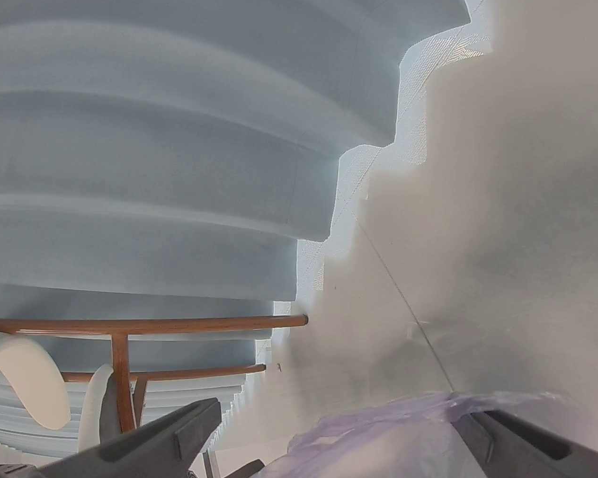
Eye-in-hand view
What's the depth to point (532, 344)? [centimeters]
14.9cm

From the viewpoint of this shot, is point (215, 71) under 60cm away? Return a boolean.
True

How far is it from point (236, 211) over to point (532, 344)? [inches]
15.6in

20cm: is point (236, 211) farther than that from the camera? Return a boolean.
True

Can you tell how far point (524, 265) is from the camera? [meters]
0.177m

